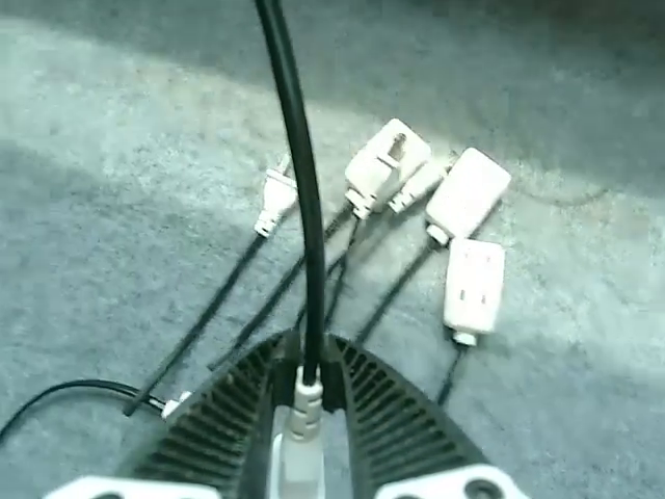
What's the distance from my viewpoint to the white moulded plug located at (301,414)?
Roughly 4.6 inches
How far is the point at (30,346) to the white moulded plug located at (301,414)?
Roughly 9.8 inches
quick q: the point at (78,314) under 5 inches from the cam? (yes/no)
No
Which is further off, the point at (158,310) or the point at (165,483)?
The point at (158,310)
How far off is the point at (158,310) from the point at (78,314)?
Roughly 1.9 inches
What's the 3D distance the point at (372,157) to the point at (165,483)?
Roughly 9.0 inches
